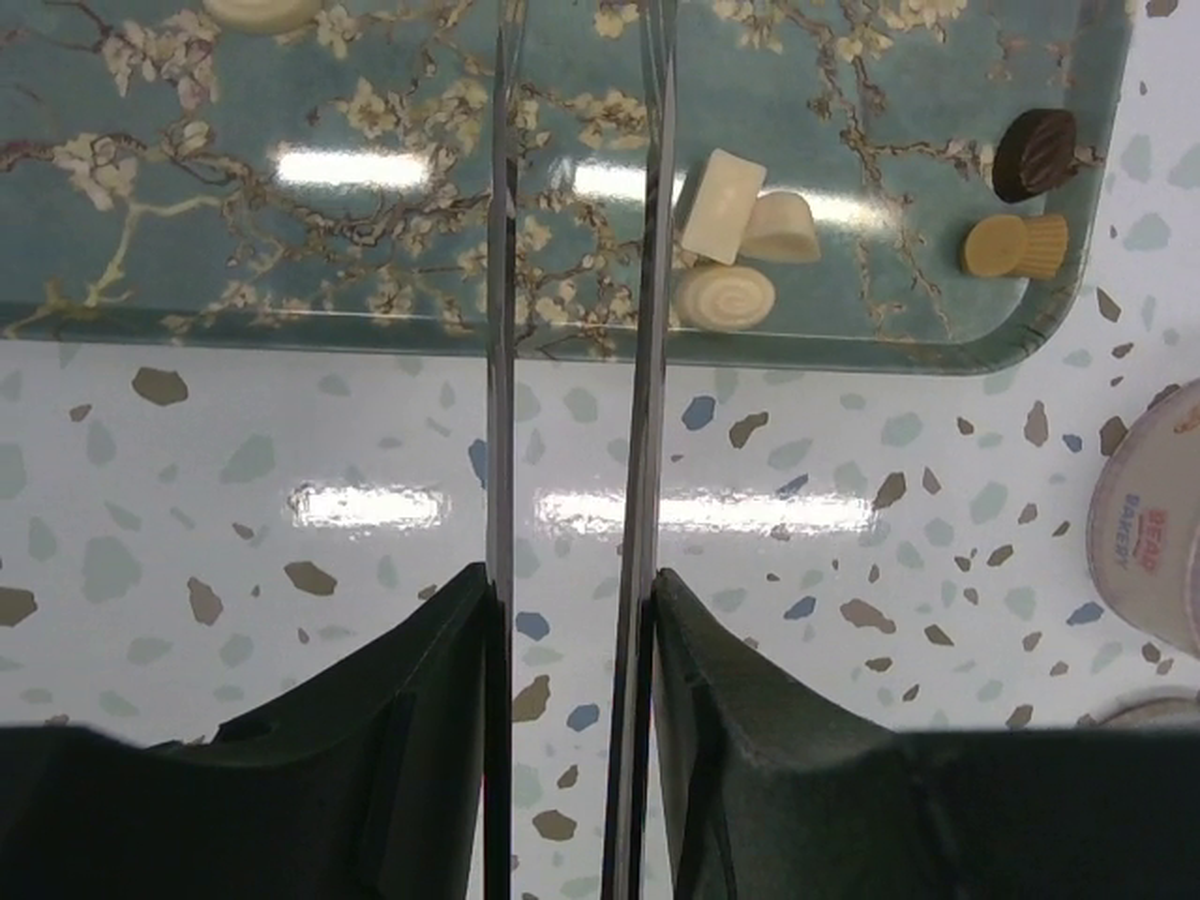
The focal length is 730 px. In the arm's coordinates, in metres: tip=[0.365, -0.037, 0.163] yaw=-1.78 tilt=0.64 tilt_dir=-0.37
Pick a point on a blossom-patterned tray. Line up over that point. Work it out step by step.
Blossom-patterned tray: pixel (284, 225)
Where the gripper would land: (541, 439)
Offset right in the picture: about -0.090 m
Offset up in the picture: about 0.081 m
Picture right, in the arm's axes = (cos(yaw), sin(yaw)) = (cos(-1.78), sin(-1.78)) = (-0.208, -0.978)
Picture up, in the arm's axes = (-sin(yaw), cos(yaw)) = (0.978, -0.208)
Move = offset right * picture right + offset up * picture up = -0.090 * (-0.208, -0.978) + 0.081 * (0.978, -0.208) = (0.098, 0.071) m
New position = tip + move = (0.365, -0.037) + (0.098, 0.071) = (0.463, 0.034) m
Length of the move = sqrt(0.098^2 + 0.071^2) = 0.121 m
Lined up to begin with (within 0.02 m)? 0.121 >= 0.02, so no
